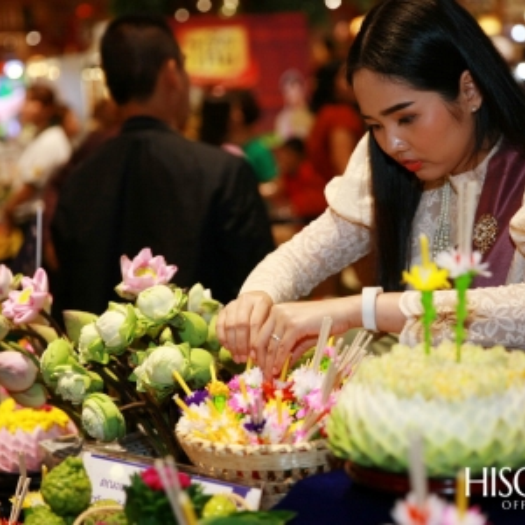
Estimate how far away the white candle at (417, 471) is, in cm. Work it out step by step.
Edge pixels: (413, 431), (421, 504)
Actual span ~ 5.9 cm
Span in the image = sqrt((421 - 413)**2 + (504 - 431)**2) = 73 px
Focal length ~ 1060 px
Distance = focal length * actual span / span in the image = 1060 * 5.9 / 73 = 85.7 cm
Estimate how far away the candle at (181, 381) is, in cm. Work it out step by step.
Edge pixels: (173, 370), (191, 395)
Actual span ~ 4.1 cm
Span in the image = sqrt((191 - 173)**2 + (395 - 370)**2) = 31 px
Distance = focal length * actual span / span in the image = 1060 * 4.1 / 31 = 140.2 cm
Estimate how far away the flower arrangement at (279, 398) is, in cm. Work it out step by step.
Edge pixels: (177, 423), (366, 351)
Actual span ~ 26.3 cm
Span in the image = sqrt((366 - 177)**2 + (423 - 351)**2) = 202 px
Distance = focal length * actual span / span in the image = 1060 * 26.3 / 202 = 138.0 cm
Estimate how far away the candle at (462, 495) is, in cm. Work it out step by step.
Edge pixels: (461, 467), (461, 517)
Actual span ~ 4.1 cm
Span in the image = 517 - 467 = 50 px
Distance = focal length * actual span / span in the image = 1060 * 4.1 / 50 = 86.9 cm
